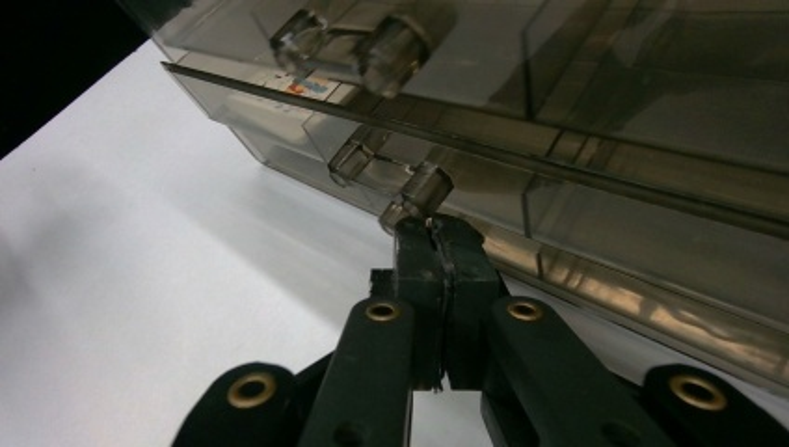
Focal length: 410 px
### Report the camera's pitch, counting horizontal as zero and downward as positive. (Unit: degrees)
roughly 51 degrees

